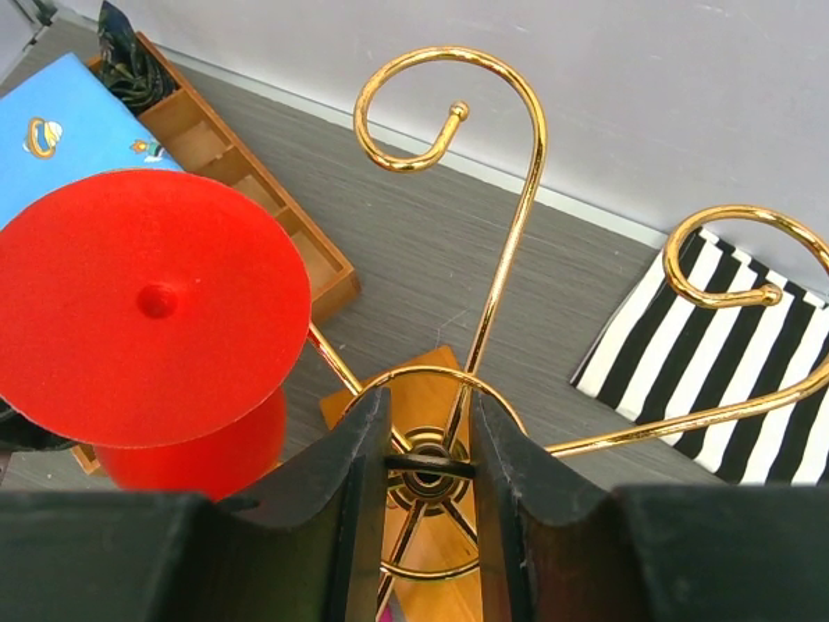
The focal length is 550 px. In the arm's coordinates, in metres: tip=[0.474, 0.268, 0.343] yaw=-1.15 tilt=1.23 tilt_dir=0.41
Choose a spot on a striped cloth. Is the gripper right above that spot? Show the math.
Striped cloth: at (669, 359)
Going straight down, the gripper lands at: (427, 497)
Offset right in the picture ≈ 0.213 m
Offset up in the picture ≈ 0.114 m
Picture right, in the arm's axes = (cos(yaw), sin(yaw)) = (cos(-1.15), sin(-1.15)) = (0.408, -0.913)
Picture up, in the arm's axes = (-sin(yaw), cos(yaw)) = (0.913, 0.408)
Move = offset right × picture right + offset up × picture up = 0.213 × (0.408, -0.913) + 0.114 × (0.913, 0.408) = (0.191, -0.148) m
New position = tip + move = (0.474, 0.268) + (0.191, -0.148) = (0.665, 0.120) m
Distance to move = √(0.191² + (-0.148)²) = 0.242 m
Lined up (within 0.02 m)? 0.242 ≥ 0.02, so no
